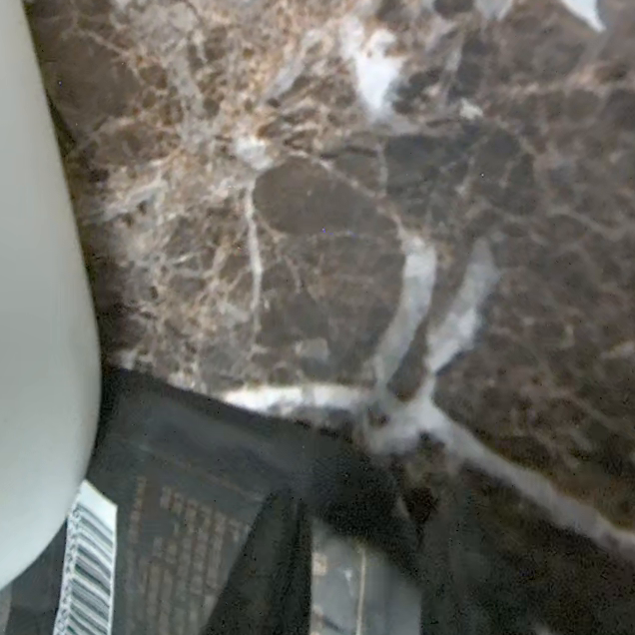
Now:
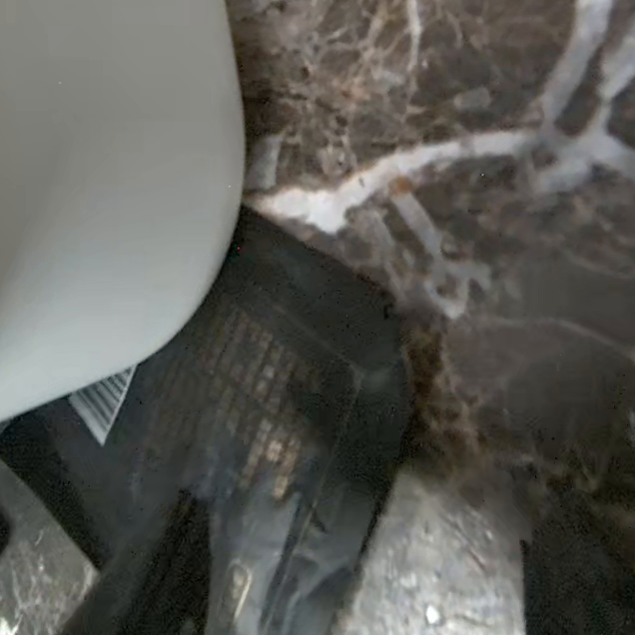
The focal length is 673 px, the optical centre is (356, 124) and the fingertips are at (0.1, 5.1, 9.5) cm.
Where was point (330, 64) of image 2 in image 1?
[178, 288]
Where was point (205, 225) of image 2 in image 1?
[60, 451]
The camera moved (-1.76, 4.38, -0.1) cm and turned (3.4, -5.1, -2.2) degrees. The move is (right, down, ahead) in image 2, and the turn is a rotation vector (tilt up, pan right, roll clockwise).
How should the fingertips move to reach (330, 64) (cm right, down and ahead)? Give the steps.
Same point in image 1: (178, 288)
Lens distortion: small
Without the rotation = (178, 288) rotated by (-3.4, 5.1, 2.2) degrees = (232, 321)
Parallax in y = 321 − 64 = 257 px
Pixels from centre = 321 − 124 = 197 px
Depth = (focal length × move down − pixels from centre × move ahead) / parallax = (673 × 4.38 − 197 × (-0.1)) / 257 = (2947.74 − (-19.7)) / 257 = 2967.44 / 257 = 11.5 cm
Right of the camera = (x − centre x) × depth / focal length = (330 − 356) × 11.5 / 673 = -0.4 cm
Down from the camera = (y − centre y) × depth / focal length = (64 − 124) × 11.5 / 673 = -1.0 cm
Offset = (right, down, depth) − fingertips = (-0.4, -1.0, 11.5) − (0.1, 5.1, 9.5) = (-0.5, -6.1, 2.0) cm
Between the fingers? no
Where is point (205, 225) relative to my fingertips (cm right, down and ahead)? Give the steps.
Same point in image 1: (60, 451)
Lens distortion: small
Without the rotation = (60, 451) rotated by (-3.4, 5.1, 2.2) degrees = (108, 479)
Parallax in y = 479 − 225 = 254 px
Pixels from centre = 479 − 124 = 355 px
Depth = (focal length × move down − pixels from centre × move ahead) / parallax = (673 × 4.38 − 355 × (-0.1)) / 254 = (2947.74 − (-35.5)) / 254 = 2983.24 / 254 = 11.7 cm
Right of the camera ≈ -2.7 cm
Down from the camera ≈ 1.6 cm
Offset = (right, down, depth) − fingertips = (-2.7, 1.6, 11.7) − (0.1, 5.1, 9.5) = (-2.8, -3.5, 2.2) cm
Between the fingers? no
